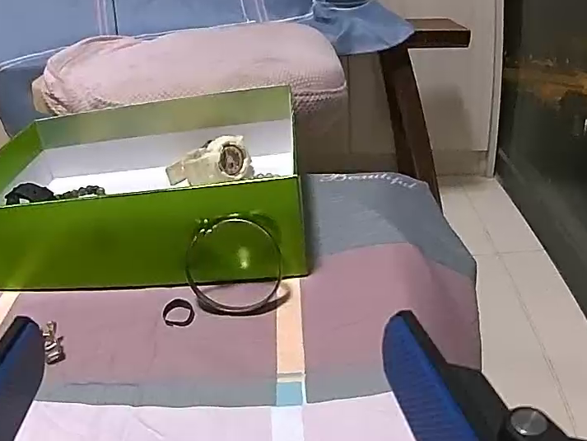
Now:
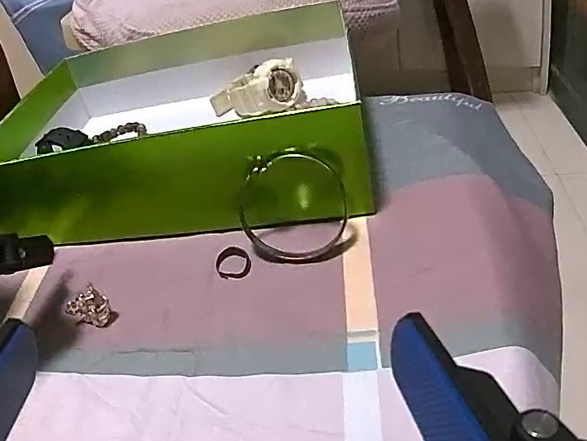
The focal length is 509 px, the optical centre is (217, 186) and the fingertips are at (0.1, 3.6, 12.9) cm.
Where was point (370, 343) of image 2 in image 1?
[296, 383]
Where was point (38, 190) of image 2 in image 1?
[3, 238]
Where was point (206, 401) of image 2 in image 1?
[148, 427]
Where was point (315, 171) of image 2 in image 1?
[256, 235]
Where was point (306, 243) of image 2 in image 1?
[244, 298]
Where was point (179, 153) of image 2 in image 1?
[133, 214]
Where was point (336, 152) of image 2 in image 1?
[275, 219]
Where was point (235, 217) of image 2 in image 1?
[182, 273]
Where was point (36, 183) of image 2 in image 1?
[2, 231]
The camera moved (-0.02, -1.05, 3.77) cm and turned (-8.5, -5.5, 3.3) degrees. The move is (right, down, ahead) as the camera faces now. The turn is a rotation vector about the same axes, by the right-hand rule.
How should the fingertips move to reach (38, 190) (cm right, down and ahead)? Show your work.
Match in image 1: (3, 238)
Lens distortion: too large to triangulate
Estimated depth: about 31.5 cm
Right of the camera: about -11.6 cm
Down from the camera: about 0.3 cm
Offset = (right, down, depth) - fingertips = (-11.6, 0.3, 31.5) - (0.1, 3.6, 12.9) = (-11.7, -3.3, 18.6) cm
Is that point where the fingertips would close? no
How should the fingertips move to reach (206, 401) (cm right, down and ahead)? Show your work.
Match in image 1: (148, 427)
Lens distortion: too large to triangulate
Estimated depth: about 21.5 cm
Right of the camera: about -0.5 cm
Down from the camera: about 9.7 cm
Offset = (right, down, depth) - fingertips = (-0.5, 9.7, 21.5) - (0.1, 3.6, 12.9) = (-0.6, 6.1, 8.6) cm
Is that point where the fingertips would close? no
